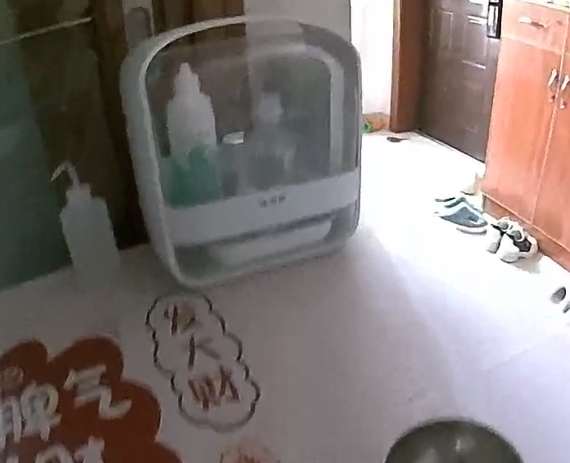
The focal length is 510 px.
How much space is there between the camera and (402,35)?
3.07 metres

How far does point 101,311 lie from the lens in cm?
57.3

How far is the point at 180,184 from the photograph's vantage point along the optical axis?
54.2 cm

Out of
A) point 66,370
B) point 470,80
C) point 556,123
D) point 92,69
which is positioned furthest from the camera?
point 470,80

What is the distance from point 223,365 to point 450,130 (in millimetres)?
2984

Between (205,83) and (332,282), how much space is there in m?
0.28

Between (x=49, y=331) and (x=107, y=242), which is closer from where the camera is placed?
(x=49, y=331)

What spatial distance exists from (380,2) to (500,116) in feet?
4.64

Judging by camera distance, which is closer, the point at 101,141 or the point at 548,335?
the point at 548,335

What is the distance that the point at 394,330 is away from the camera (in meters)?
0.52

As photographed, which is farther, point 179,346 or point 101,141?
point 101,141

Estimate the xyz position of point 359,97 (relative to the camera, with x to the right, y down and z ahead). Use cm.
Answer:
(8.3, -15.7, 56.2)

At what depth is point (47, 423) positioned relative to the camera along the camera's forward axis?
0.42m

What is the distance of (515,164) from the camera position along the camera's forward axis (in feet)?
6.84

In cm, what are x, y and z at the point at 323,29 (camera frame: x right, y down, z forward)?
(4.2, -23.4, 54.3)

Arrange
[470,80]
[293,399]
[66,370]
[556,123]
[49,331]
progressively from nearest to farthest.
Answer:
[293,399]
[66,370]
[49,331]
[556,123]
[470,80]

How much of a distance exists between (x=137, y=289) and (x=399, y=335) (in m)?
0.32

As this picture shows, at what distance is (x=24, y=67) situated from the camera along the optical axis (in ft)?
1.85

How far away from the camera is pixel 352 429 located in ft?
1.34

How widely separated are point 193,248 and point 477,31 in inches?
107.66

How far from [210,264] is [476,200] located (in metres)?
2.13

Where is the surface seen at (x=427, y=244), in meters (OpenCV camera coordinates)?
(0.195, 0.012, 0.676)

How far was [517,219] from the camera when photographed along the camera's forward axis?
214.9 centimetres
